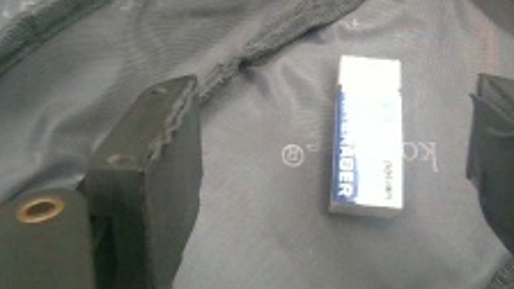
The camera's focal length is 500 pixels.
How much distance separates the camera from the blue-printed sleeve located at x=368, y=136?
133 millimetres
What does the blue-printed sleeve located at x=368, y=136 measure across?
18 millimetres
